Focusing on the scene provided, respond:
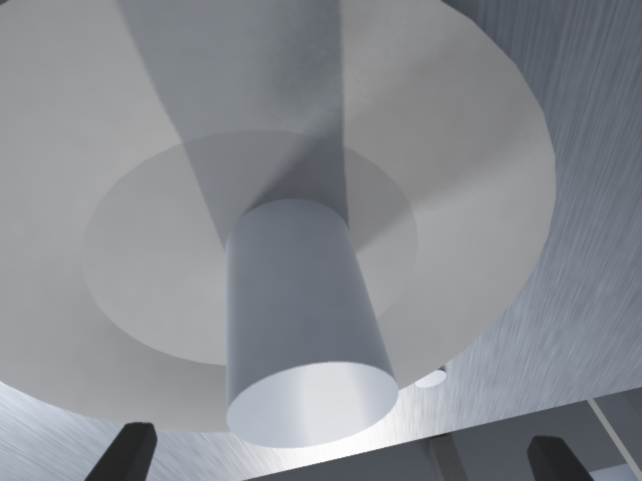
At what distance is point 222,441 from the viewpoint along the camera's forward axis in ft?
0.852

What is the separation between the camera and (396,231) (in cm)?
15.9

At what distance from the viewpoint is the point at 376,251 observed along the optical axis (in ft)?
0.538

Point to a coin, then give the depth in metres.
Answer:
[431, 379], 0.245 metres

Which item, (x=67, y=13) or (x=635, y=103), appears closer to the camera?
(x=67, y=13)

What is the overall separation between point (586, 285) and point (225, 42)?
0.199 meters

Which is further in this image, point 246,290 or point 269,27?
point 246,290

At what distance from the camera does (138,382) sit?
0.611 feet

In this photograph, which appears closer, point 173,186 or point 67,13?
point 67,13

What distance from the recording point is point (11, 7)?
8.5cm

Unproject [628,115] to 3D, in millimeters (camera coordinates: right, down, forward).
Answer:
(103, -42, 145)

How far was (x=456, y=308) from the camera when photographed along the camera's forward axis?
185 millimetres

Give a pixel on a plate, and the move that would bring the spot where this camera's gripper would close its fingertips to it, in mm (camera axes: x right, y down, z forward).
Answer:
(226, 138), offset (-32, -78, 15)

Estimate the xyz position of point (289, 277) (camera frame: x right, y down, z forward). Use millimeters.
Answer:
(-8, 10, 116)

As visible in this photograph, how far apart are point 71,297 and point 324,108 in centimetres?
11.0

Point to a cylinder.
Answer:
(300, 331)

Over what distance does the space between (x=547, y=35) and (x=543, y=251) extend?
96 millimetres

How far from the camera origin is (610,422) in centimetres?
113.7

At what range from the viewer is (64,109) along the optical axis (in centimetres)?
10.3
